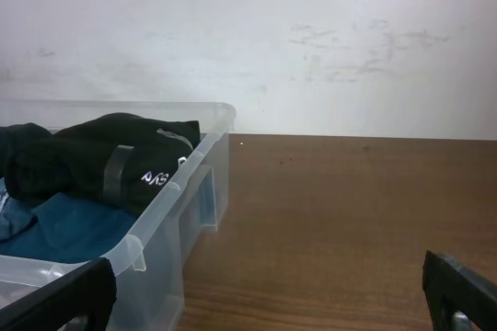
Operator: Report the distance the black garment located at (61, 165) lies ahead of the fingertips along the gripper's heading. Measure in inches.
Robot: ~5.4 in.
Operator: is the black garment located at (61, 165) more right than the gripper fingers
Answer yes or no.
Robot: No.
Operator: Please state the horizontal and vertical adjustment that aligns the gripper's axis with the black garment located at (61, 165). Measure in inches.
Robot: Left 6.0 in / down 1.0 in.
